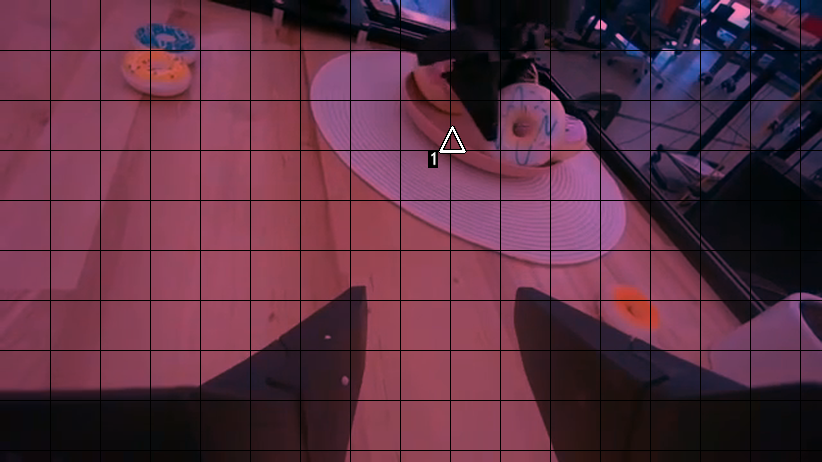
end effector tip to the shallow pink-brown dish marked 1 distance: 30.8 centimeters
